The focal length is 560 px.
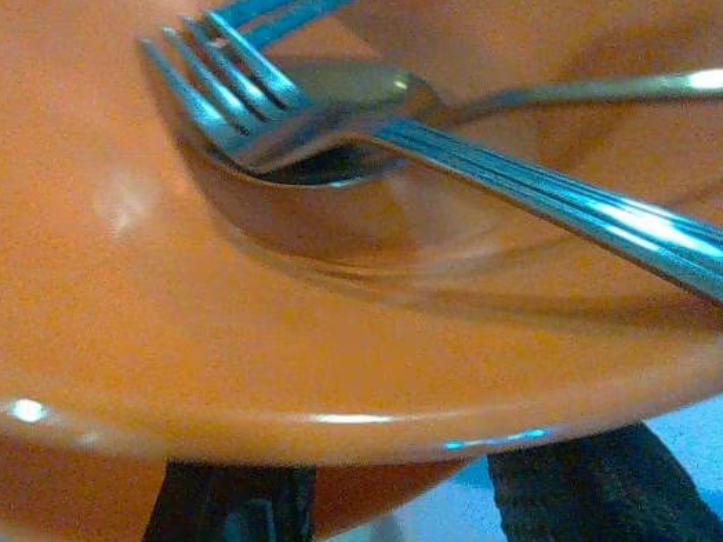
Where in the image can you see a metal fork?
(450,142)

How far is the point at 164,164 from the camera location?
0.386 ft

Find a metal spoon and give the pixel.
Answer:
[352,88]

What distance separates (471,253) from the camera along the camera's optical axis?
102mm

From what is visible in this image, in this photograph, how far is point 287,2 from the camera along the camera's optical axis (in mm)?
139

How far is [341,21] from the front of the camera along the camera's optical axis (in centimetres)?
13.9

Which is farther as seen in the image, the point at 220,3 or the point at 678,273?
the point at 220,3

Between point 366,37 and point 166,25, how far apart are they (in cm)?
4.9

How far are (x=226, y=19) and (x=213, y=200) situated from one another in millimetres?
54

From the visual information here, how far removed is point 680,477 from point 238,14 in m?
0.134

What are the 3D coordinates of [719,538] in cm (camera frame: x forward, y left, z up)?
(5.8, -3.7, -2.8)

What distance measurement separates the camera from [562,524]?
2.59 inches

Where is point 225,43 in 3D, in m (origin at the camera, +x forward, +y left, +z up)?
(0.135, 0.033, 0.055)

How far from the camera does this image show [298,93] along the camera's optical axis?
125mm

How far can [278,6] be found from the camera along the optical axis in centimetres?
13.9

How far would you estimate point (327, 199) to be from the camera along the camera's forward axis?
0.114 metres
